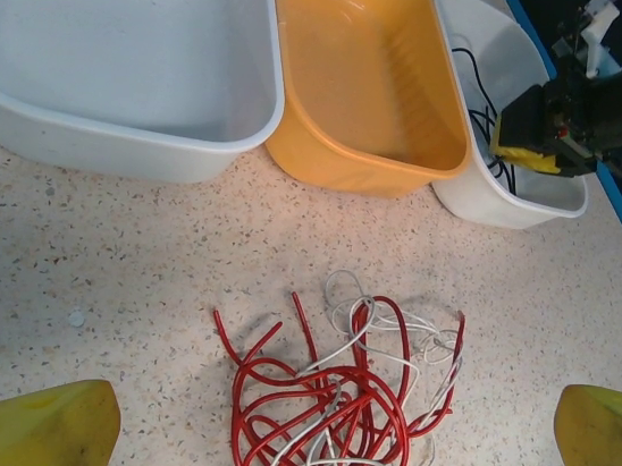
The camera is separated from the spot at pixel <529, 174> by 0.463 m.
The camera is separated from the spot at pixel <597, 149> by 0.339 m.
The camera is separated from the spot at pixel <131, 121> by 0.278 m.
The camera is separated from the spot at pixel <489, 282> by 0.392 m.
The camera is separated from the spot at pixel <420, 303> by 0.341 m.
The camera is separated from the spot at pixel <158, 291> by 0.249 m.
